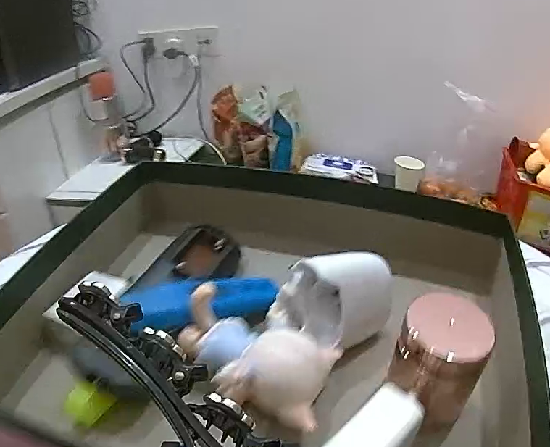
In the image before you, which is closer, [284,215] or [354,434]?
[354,434]

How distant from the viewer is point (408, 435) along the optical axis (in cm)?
16.2

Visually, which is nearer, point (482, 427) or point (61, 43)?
point (482, 427)

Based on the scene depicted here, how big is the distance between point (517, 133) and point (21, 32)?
128.2 centimetres

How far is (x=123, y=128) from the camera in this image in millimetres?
1228

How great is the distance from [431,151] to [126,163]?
2.703ft

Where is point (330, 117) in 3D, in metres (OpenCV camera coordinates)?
(0.152, -0.294, 1.193)

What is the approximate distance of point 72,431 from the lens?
197 mm

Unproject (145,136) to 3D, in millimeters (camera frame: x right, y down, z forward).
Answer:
(-372, -272, 1281)

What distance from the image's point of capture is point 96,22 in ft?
4.020

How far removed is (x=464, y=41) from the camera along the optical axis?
98.5 cm

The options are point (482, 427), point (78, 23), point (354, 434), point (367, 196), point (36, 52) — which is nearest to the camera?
point (354, 434)

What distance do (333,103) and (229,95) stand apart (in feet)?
0.900

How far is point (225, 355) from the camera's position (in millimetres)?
209

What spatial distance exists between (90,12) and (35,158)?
1.731 feet

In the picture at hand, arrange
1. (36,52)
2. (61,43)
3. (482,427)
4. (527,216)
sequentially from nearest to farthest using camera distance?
(482,427) < (527,216) < (36,52) < (61,43)

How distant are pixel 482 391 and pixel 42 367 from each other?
0.859 feet

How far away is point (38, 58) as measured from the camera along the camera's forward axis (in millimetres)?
1041

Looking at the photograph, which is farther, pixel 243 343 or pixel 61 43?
pixel 61 43

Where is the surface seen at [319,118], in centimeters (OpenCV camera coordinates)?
(12.3, -29.2, 120.7)

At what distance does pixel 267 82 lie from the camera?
3.937 feet

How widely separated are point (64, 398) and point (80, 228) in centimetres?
11.7

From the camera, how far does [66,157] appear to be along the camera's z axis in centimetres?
116.4
